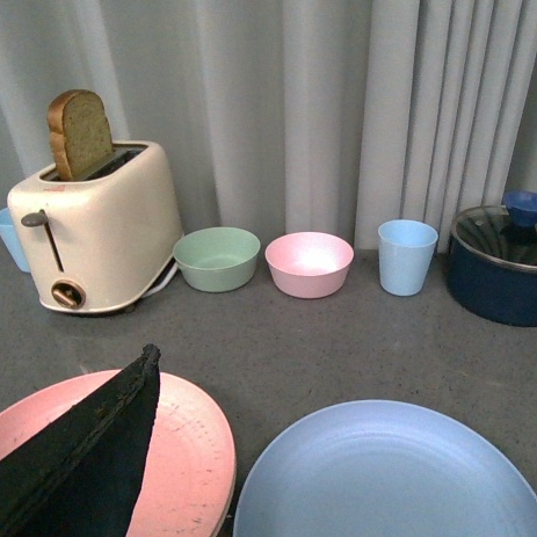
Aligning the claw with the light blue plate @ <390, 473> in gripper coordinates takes 0.059 meters to the right and 0.274 meters down.
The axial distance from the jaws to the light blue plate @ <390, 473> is 0.169 meters.
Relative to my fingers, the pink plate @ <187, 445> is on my left.
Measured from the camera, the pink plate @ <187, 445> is 0.398 meters away.
